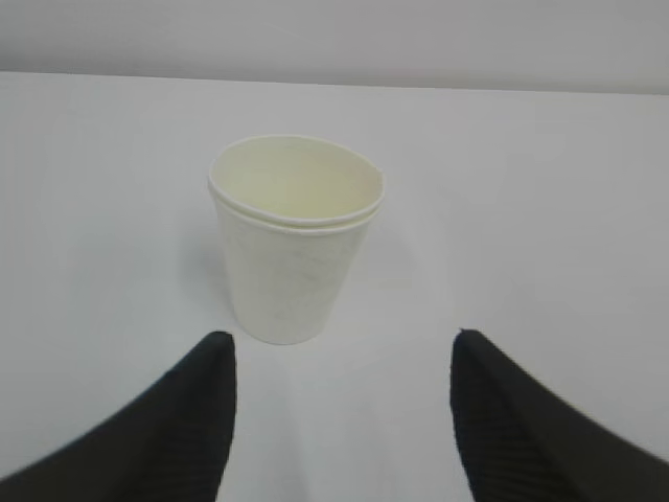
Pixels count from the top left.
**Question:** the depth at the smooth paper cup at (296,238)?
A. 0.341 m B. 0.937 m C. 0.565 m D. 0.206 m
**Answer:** D. 0.206 m

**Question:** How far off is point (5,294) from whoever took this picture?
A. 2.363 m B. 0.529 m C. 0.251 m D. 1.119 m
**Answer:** C. 0.251 m

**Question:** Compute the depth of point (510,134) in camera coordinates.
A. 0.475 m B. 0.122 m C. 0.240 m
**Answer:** A. 0.475 m

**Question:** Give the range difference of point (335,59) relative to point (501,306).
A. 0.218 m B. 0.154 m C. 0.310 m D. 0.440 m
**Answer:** A. 0.218 m

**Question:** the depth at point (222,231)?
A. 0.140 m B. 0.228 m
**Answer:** B. 0.228 m

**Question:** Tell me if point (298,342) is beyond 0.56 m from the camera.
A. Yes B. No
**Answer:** B. No

